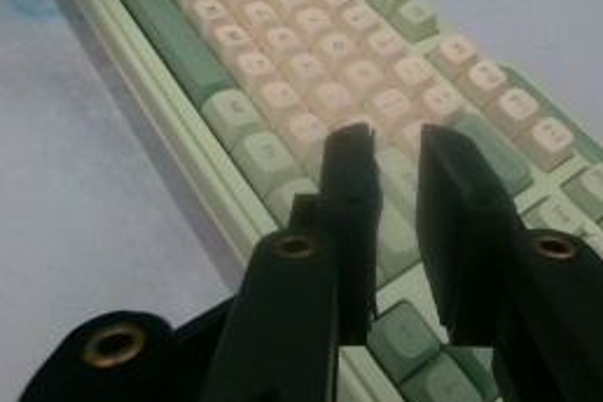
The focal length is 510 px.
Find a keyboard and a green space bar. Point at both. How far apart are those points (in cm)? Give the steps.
Keyboard: at (274, 43), depth: about 21.4 cm
Green space bar: at (199, 71), depth: about 19.7 cm
Gap in the image plane: about 3.0 cm
Depth gap = 21.4 - 19.7 = 1.7 cm
Straight-line distance = sqrt(gap in the image plane^2 + depth gap^2) = sqrt(3.0^2 + 1.7^2) = 3.4 cm
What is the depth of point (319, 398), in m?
0.048
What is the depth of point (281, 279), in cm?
6.6
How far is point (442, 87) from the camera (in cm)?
21.3
